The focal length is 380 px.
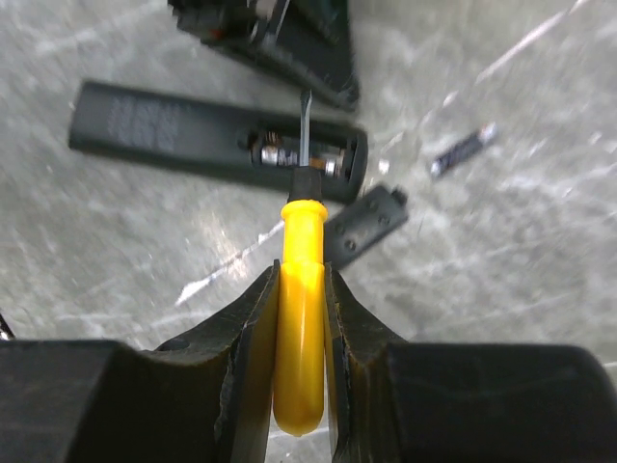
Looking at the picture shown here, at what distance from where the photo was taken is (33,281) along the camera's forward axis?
0.246 m

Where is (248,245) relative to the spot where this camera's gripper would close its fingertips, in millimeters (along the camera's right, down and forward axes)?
(-36, -9, 83)

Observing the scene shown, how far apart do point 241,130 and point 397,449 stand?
0.211m

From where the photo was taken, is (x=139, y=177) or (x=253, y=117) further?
(x=139, y=177)

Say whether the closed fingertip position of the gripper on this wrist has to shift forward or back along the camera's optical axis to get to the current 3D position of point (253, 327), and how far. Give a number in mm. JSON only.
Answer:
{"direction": "back", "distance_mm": 62}

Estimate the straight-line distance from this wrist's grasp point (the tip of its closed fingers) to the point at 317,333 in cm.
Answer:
6.5

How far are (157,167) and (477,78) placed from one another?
0.204 meters

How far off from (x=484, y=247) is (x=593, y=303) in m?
0.067

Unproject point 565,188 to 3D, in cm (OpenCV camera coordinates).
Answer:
(14.4, -2.3, 21.6)

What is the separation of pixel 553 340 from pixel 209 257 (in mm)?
206

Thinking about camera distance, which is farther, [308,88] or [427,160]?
[427,160]

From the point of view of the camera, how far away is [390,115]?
0.228 metres

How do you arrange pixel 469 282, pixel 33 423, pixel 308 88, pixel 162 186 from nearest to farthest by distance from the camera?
pixel 33 423, pixel 308 88, pixel 469 282, pixel 162 186

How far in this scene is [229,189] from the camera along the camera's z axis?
236mm

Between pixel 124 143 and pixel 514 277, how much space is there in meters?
0.246

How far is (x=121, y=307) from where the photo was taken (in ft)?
0.782

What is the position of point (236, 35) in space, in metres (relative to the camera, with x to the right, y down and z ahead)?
(-0.033, -0.081, 0.158)

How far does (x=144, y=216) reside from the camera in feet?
0.789

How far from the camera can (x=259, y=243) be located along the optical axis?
23.2 centimetres

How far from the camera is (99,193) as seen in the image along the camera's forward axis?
245 mm

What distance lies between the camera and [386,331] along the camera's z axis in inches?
3.31

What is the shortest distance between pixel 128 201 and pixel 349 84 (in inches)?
6.12

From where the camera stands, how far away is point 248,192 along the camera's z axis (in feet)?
0.769

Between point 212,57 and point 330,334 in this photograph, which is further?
point 212,57

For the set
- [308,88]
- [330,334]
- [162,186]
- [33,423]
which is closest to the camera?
[33,423]

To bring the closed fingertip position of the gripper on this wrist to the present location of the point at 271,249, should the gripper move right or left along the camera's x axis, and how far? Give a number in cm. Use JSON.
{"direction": "left", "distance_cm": 2.1}

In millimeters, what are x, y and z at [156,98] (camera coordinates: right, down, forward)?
(-99, -82, 236)
